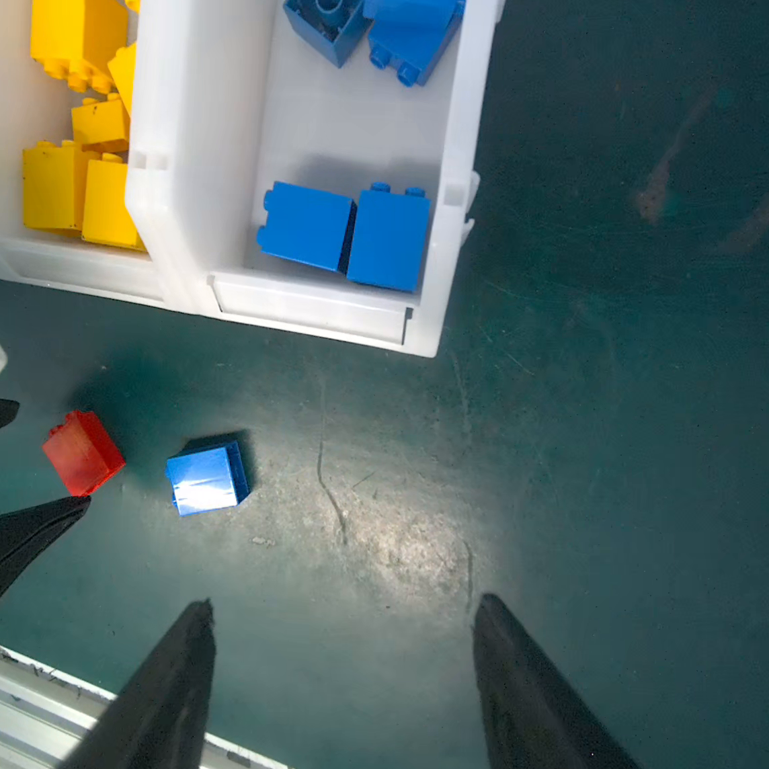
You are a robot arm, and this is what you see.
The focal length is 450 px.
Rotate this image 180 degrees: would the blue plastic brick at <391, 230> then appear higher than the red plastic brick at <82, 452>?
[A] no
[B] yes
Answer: [A] no
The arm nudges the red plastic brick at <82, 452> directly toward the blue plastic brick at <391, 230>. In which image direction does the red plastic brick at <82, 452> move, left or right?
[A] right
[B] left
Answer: [A] right
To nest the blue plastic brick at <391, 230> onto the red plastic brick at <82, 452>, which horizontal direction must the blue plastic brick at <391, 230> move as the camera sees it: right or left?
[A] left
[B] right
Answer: [A] left
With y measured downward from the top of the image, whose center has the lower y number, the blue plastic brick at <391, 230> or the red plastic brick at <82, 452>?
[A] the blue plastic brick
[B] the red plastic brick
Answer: [A] the blue plastic brick
